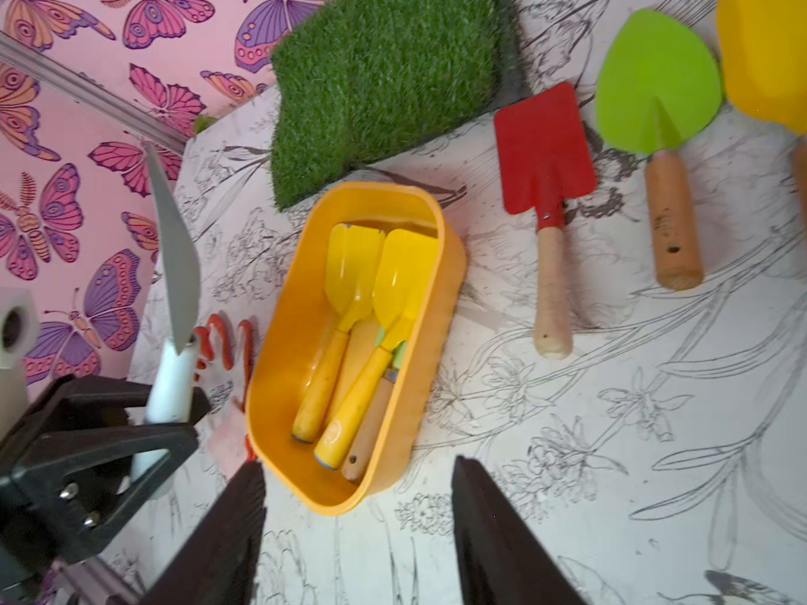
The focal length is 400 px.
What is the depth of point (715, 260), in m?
0.24
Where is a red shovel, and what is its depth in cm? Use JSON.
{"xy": [541, 140], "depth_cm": 32.0}
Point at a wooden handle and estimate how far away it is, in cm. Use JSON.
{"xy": [680, 273], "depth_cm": 22.0}
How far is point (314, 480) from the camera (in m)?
0.33
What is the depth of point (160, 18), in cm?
63.0
